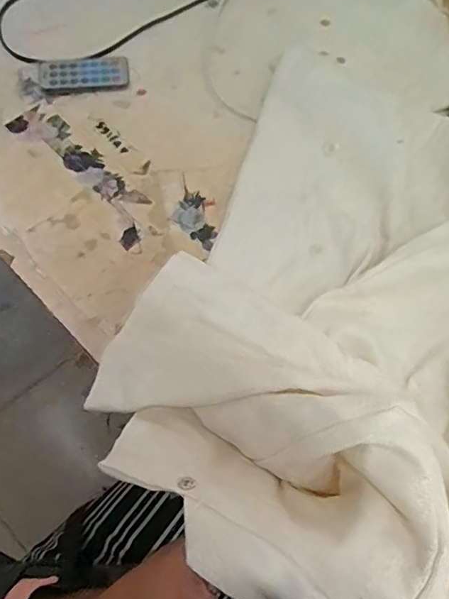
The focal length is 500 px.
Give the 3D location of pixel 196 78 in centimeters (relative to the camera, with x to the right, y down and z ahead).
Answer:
(-2.7, -21.8, 53.0)

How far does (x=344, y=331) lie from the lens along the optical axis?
0.36 m

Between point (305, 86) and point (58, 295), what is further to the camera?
point (305, 86)

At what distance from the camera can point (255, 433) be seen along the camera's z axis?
27.2 cm

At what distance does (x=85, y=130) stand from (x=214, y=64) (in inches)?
5.87

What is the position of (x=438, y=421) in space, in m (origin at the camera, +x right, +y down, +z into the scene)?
(0.160, 0.091, 0.357)

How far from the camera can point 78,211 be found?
453 mm

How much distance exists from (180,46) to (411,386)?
413 millimetres

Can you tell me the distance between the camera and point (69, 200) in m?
0.46

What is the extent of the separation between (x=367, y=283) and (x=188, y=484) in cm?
22.1

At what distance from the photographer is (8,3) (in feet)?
1.85

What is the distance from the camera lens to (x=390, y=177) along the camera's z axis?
0.46 metres

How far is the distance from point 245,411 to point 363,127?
321 millimetres

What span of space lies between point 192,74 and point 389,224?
257 millimetres

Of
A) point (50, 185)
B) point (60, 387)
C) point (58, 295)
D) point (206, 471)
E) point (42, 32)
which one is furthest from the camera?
point (60, 387)

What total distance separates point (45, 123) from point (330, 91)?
269mm

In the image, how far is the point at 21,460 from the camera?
1132 mm

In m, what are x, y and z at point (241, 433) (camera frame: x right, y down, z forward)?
(0.010, 0.078, 0.280)

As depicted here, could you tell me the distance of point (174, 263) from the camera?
37.4cm

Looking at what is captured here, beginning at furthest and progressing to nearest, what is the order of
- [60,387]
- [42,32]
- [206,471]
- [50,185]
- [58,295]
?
1. [60,387]
2. [42,32]
3. [50,185]
4. [58,295]
5. [206,471]

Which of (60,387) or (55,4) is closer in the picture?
(55,4)

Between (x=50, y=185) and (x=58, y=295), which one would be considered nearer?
(x=58, y=295)

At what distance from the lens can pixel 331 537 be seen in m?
0.21
